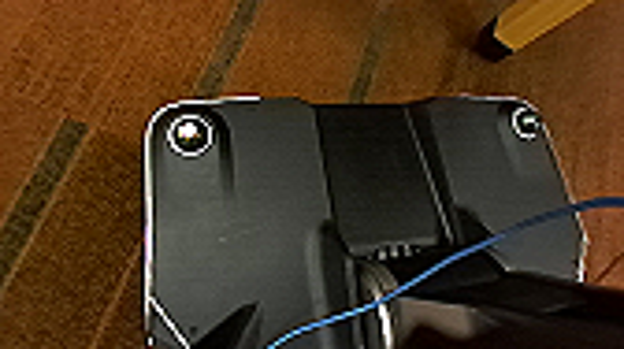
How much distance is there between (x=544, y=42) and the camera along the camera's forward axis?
103.3 centimetres

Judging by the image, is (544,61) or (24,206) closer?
(24,206)

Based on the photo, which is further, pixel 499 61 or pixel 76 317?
pixel 499 61

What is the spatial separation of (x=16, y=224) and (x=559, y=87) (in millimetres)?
1385

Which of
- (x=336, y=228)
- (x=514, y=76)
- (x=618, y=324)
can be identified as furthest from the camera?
(x=514, y=76)

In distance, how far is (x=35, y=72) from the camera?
25.73 inches

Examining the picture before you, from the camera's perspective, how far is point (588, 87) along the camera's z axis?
102.4 centimetres

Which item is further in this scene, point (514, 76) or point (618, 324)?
point (514, 76)

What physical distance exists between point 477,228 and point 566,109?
78.9cm

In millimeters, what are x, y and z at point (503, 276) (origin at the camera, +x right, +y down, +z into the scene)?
(203, 108, 357)

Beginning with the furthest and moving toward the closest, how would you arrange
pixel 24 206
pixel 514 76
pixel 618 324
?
1. pixel 514 76
2. pixel 24 206
3. pixel 618 324

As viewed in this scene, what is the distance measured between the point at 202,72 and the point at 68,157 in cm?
31.8

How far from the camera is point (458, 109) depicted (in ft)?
1.821

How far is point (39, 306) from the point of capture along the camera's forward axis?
599 mm

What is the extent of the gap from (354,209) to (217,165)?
0.199 meters

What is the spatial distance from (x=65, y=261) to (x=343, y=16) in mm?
823

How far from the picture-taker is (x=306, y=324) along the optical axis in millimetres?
381

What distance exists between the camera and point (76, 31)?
0.687 meters

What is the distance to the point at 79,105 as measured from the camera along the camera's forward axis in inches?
26.03

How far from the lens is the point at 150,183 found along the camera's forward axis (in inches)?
16.09

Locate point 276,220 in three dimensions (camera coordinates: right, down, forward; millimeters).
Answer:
(-44, 58, 423)

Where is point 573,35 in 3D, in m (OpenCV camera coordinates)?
(0.822, -0.438, 1.055)

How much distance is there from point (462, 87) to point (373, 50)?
0.970 ft
